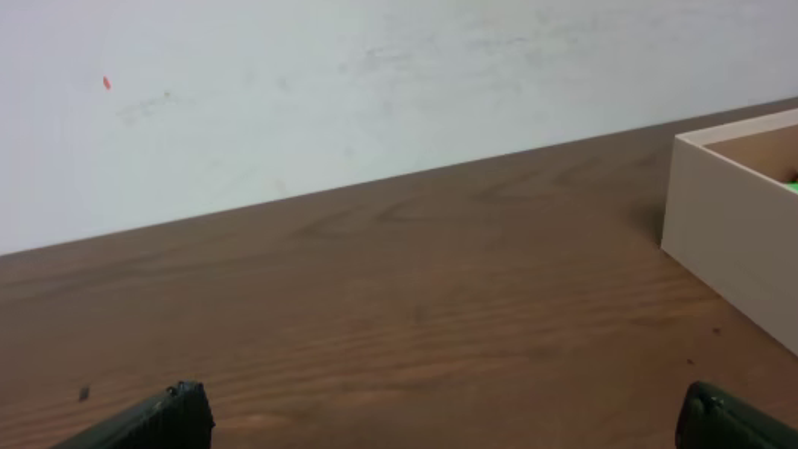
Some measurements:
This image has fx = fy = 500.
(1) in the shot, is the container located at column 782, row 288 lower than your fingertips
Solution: No.
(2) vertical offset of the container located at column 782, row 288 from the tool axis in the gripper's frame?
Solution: Down 92 millimeters.
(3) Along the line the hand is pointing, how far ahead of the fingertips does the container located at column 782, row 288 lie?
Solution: 188 millimeters.
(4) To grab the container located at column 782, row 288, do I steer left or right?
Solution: Right.
